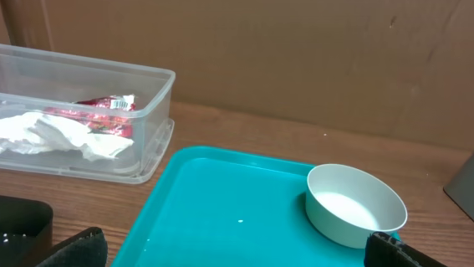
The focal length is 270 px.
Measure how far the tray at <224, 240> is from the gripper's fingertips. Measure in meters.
0.216 m

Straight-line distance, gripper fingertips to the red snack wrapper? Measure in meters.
0.280 m

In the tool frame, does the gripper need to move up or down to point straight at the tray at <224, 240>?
down

